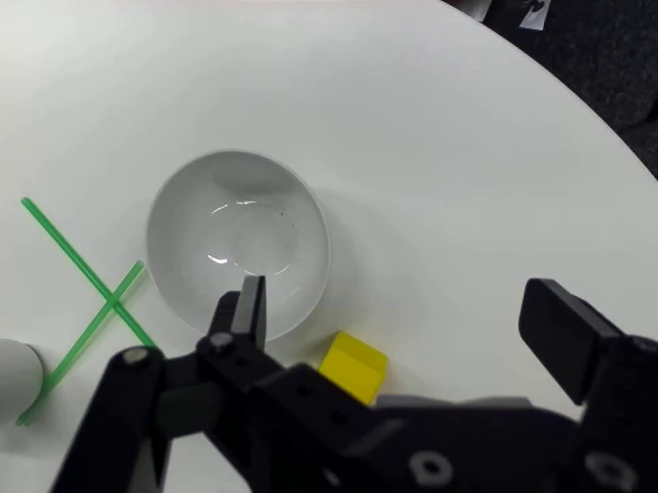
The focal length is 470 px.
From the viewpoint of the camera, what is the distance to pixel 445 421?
0.09 m

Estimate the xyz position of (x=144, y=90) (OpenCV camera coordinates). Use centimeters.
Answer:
(-17.9, -15.1, 44.2)

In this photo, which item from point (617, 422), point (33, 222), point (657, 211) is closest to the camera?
point (617, 422)

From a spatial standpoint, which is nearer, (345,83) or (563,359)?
(563,359)

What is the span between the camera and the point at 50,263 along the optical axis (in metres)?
0.48

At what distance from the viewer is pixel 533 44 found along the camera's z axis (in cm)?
116.5

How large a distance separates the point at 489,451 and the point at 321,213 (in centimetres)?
26.9

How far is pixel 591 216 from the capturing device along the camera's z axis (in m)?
0.40

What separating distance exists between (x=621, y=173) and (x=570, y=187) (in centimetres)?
3.8

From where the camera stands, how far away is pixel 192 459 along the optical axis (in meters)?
0.48

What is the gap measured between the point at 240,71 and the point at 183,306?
0.718 ft

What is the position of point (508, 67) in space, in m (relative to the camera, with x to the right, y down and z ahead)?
(0.145, -0.147, 0.393)

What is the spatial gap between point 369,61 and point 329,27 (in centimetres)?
4.7

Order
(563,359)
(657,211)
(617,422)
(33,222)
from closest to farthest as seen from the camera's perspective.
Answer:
(617,422) → (563,359) → (657,211) → (33,222)

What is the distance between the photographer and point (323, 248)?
0.38 m

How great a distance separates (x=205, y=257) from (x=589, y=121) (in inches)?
13.52

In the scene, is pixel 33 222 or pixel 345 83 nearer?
pixel 345 83

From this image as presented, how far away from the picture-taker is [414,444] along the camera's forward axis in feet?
0.25

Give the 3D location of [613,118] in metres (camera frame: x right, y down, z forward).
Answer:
(0.674, -0.304, 1.162)

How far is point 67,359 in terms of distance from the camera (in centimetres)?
48.2

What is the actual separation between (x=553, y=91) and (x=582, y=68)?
3.029 ft

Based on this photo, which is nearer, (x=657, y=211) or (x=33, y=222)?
(x=657, y=211)

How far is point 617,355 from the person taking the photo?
113 millimetres
